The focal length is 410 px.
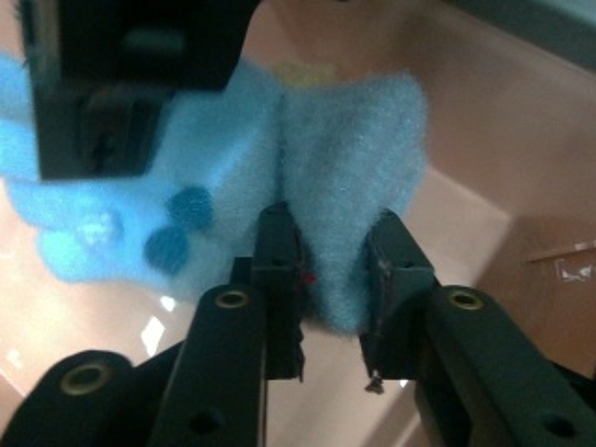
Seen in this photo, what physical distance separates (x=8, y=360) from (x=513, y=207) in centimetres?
21.3

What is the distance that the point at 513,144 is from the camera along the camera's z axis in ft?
0.371

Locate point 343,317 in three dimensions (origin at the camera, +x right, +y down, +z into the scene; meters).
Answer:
(0.009, 0.019, 0.084)

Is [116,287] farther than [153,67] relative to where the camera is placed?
Yes

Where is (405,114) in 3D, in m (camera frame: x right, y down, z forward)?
(0.024, -0.025, 0.093)

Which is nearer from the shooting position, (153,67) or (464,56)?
(153,67)

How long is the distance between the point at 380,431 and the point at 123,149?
0.125m

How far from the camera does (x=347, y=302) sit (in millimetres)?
84

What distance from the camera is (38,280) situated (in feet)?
0.576

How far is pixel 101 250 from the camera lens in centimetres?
11.1

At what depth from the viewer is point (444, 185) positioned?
6.01 inches

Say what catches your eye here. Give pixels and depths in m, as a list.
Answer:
- blue glove [302,157]: 0.096 m

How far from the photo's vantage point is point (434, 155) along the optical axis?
148 millimetres

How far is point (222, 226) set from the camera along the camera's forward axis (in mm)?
99

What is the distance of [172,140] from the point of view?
9.9 cm

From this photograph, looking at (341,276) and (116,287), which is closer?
(341,276)

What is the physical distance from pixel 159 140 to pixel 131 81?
3.6 cm
